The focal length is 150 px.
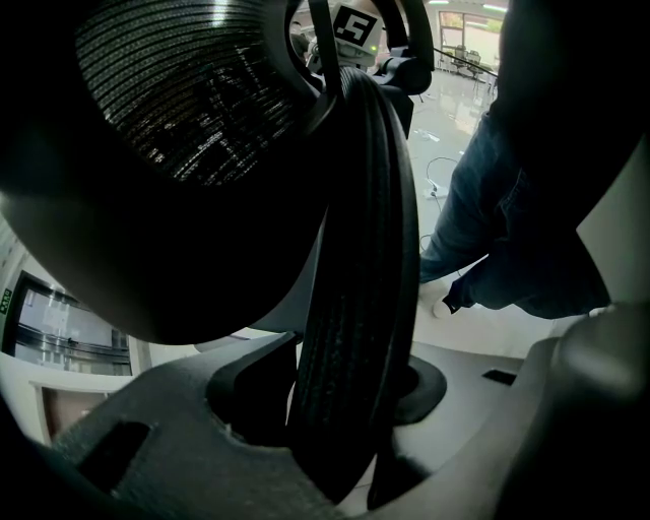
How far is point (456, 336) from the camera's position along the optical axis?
2.223 feet

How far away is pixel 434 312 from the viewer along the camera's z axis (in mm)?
787

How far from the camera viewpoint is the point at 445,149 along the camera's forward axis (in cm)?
119.8

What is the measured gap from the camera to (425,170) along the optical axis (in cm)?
118.3

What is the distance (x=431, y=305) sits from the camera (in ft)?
2.670

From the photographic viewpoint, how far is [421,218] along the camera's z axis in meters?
1.034

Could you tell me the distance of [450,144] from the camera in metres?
1.199

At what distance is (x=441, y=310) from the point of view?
30.66 inches
